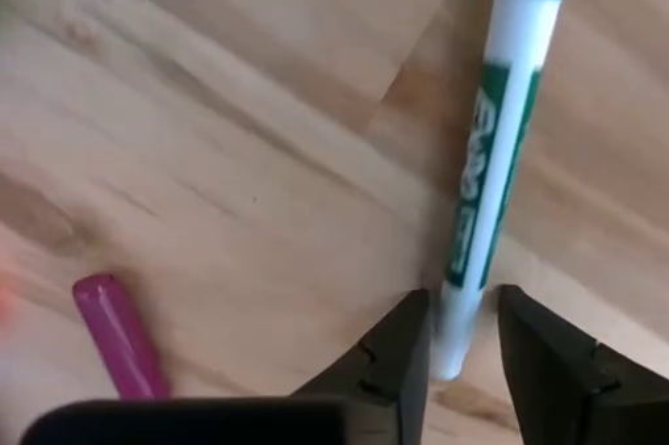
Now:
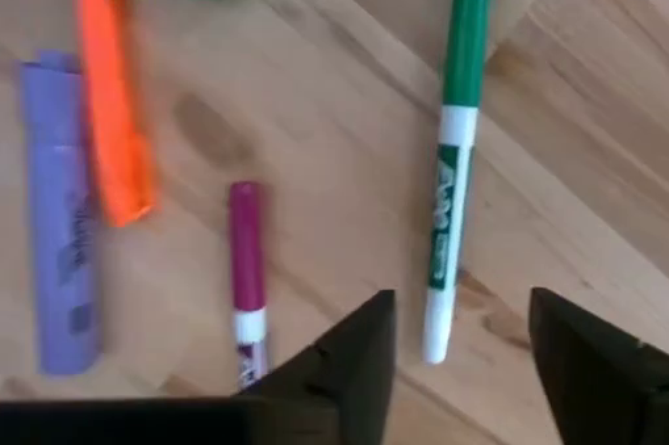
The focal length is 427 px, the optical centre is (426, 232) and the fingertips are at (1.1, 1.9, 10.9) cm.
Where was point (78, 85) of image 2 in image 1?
out of view
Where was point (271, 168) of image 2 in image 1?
[129, 249]
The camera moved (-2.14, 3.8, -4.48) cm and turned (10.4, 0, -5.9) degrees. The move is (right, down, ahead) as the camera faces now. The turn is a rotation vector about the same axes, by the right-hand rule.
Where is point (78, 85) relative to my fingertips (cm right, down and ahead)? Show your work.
Same point in image 1: out of view, so can't triangulate
Depth: about 13.6 cm
Right of the camera: about -11.3 cm
Down from the camera: about -4.7 cm
From the fingertips = (right, down, depth) - fingertips = (-11.3, -4.7, 13.6) - (1.1, 1.9, 10.9) = (-12.4, -6.6, 2.7) cm
Between the fingers? no
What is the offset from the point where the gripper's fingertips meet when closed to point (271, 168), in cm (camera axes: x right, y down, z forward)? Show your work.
Same point in image 1: (129, 249)
Lens distortion: small
Without the rotation = (129, 249) rotated by (-10.4, 0, 5.9) degrees = (120, 296)
Disparity in x = 120 - 271 = -151 px
Pixels from centre = 120 - 426 = -306 px
Depth = (focal length * move right - pixels from centre * move ahead) / disparity = (427 * (-2.14) - (-306) * (-4.48)) / (-151) = (-913.78 - 1370.88) / (-151) = -2284.66 / (-151) = 15.1 cm
Right of the camera = (x - centre x) * depth / focal length = (271 - 426) * 15.1 / 427 = -5.5 cm
Down from the camera = (y - centre y) * depth / focal length = (168 - 232) * 15.1 / 427 = -2.3 cm
From the fingertips = (right, down, depth) - fingertips = (-5.5, -2.3, 15.1) - (1.1, 1.9, 10.9) = (-6.6, -4.2, 4.2) cm
Between the fingers? no
